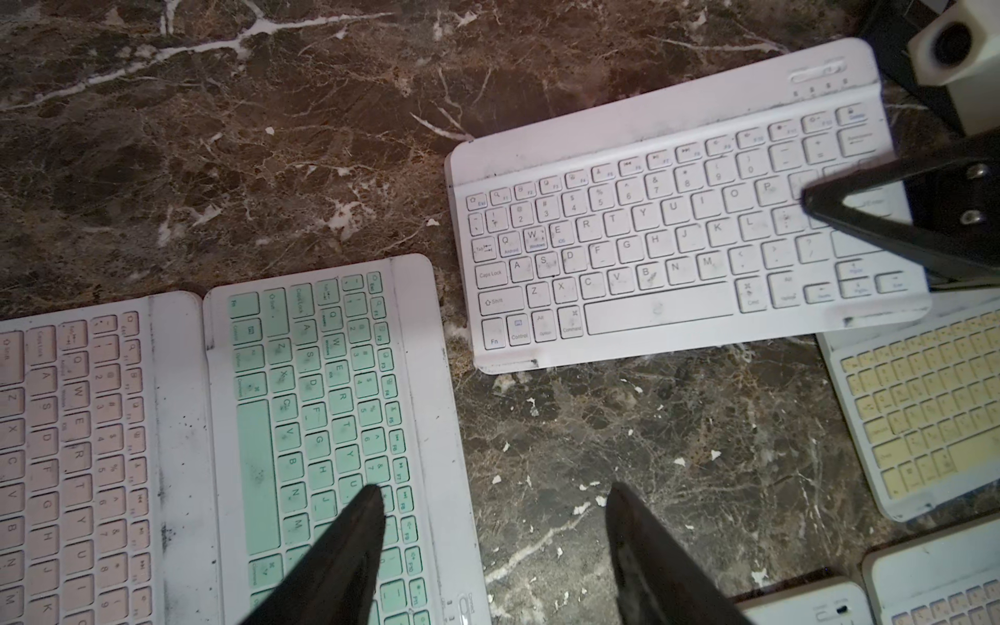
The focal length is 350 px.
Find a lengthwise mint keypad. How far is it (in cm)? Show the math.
Position in the image: (321, 417)
Endpoints: (241, 459), (413, 447)
Span in the image = √((413 - 241)² + (459 - 447)²) = 172 px
Physical span ≈ 10.4 cm
Depth = focal length × physical span / span in the image = 350 × 10.4 / 172 = 21.2 cm
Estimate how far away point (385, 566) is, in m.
0.21
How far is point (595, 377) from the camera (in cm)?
25.6
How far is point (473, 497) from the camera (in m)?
0.23
